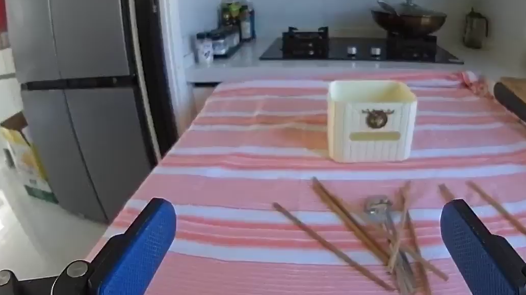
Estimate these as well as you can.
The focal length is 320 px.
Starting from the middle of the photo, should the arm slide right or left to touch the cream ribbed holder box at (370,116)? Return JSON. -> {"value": "right"}
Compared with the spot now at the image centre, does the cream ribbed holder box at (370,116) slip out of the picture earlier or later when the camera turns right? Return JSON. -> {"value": "later"}
